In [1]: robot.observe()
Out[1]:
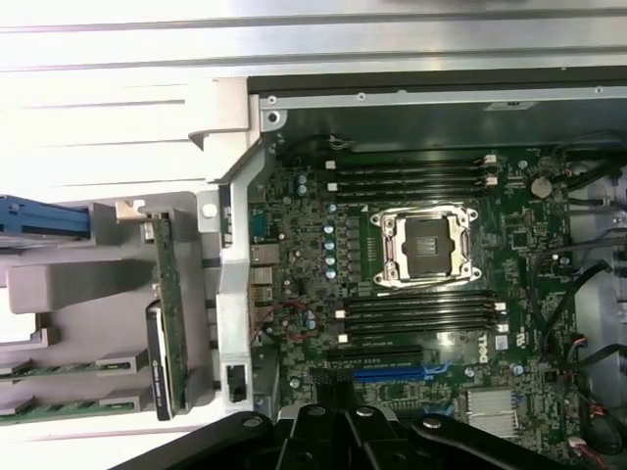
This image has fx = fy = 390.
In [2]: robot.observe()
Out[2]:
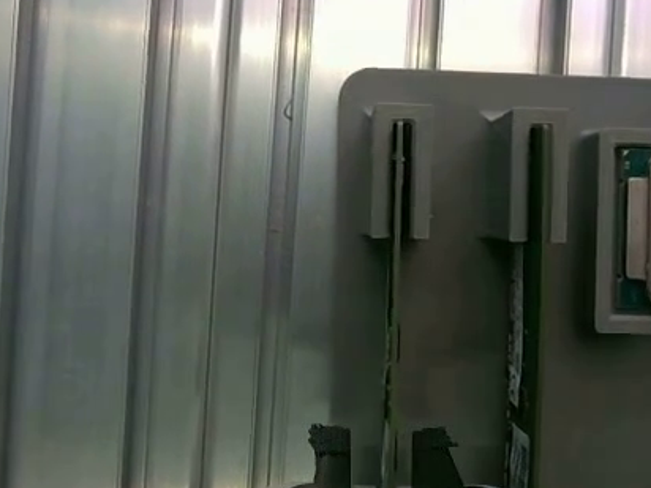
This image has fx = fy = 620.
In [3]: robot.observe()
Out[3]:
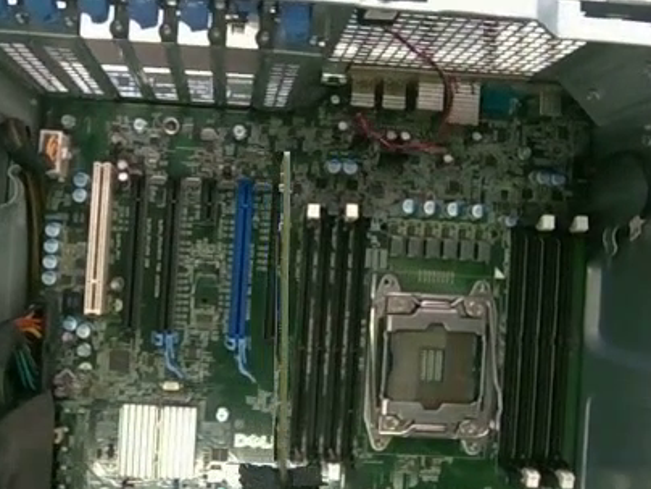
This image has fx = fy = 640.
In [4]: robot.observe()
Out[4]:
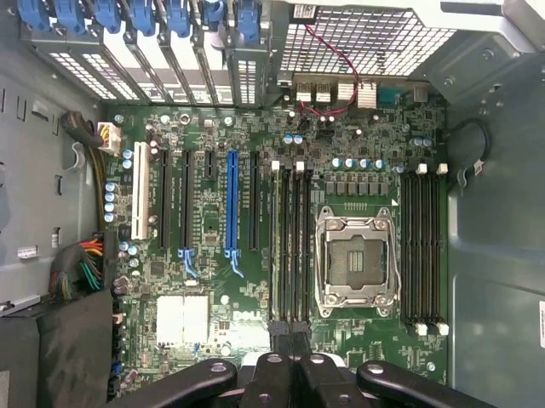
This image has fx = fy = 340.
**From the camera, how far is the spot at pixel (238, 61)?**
Around 22.4 cm.

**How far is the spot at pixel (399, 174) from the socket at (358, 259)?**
Close to 9.2 cm.

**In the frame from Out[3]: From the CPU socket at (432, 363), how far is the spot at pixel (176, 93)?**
That's roughly 21.3 cm.

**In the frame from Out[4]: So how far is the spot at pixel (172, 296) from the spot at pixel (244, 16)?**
The distance is about 23.6 cm.

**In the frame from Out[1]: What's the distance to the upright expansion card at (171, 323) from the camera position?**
30.9 cm, roughly.

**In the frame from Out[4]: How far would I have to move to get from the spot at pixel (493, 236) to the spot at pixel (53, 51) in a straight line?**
approx 34.8 cm

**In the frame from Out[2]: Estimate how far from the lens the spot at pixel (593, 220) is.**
The camera is 17.8 cm from the spot at pixel (593, 220).

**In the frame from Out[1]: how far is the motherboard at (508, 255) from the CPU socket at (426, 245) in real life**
I'd say 8.1 cm.

